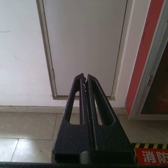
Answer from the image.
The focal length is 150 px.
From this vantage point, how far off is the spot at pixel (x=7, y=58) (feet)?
Depth: 3.7ft.
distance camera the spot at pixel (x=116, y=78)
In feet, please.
Its depth is about 4.2ft.
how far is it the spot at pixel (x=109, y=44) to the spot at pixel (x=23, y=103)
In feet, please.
Around 3.2ft.
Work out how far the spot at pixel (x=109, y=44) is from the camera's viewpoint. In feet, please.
Roughly 3.5ft from the viewpoint.
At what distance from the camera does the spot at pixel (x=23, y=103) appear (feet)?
Around 4.7ft.
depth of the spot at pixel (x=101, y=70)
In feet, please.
The depth is 4.0ft.
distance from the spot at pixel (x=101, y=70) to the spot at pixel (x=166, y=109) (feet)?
My estimate is 1.9ft.
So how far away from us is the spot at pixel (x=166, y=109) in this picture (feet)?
Maybe 3.9ft.
